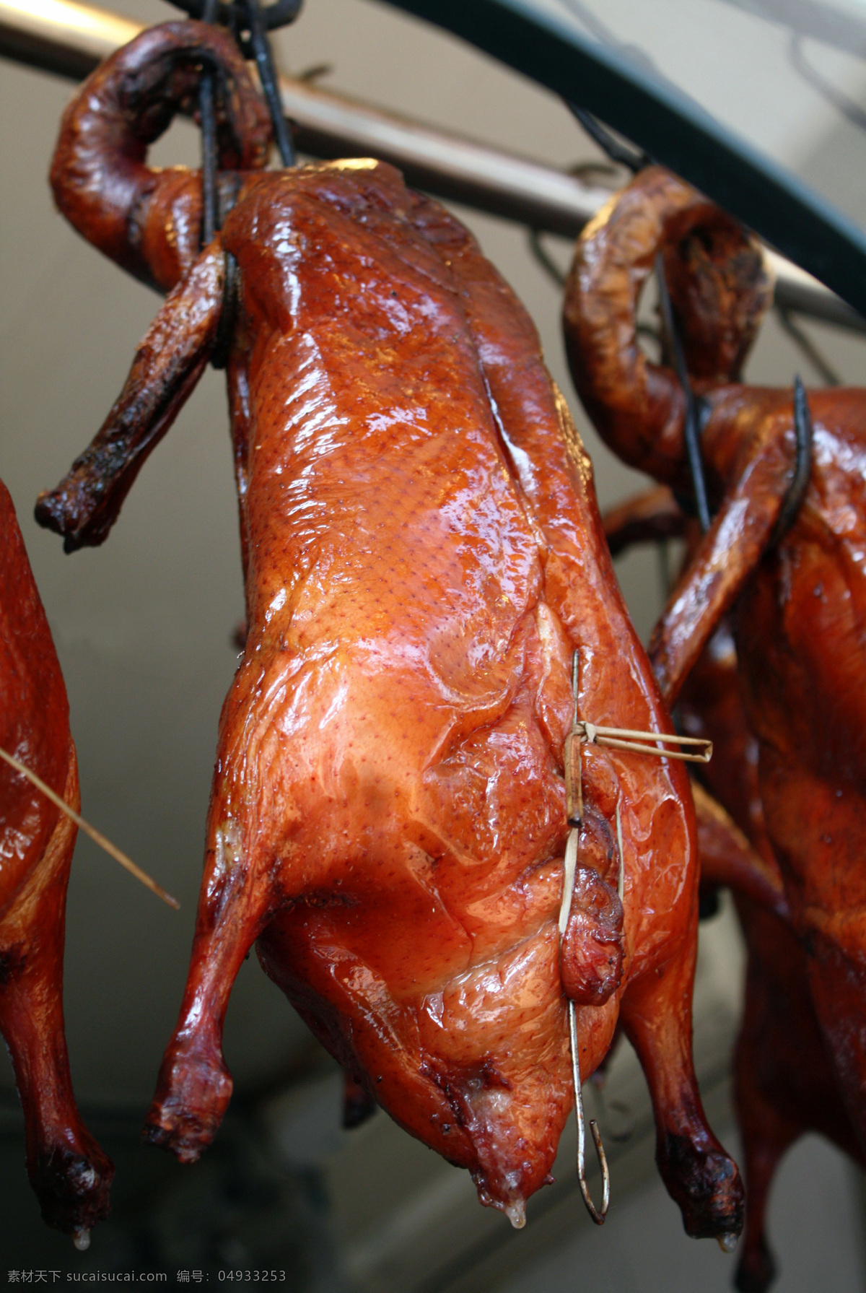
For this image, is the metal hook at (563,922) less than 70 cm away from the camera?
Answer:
Yep.
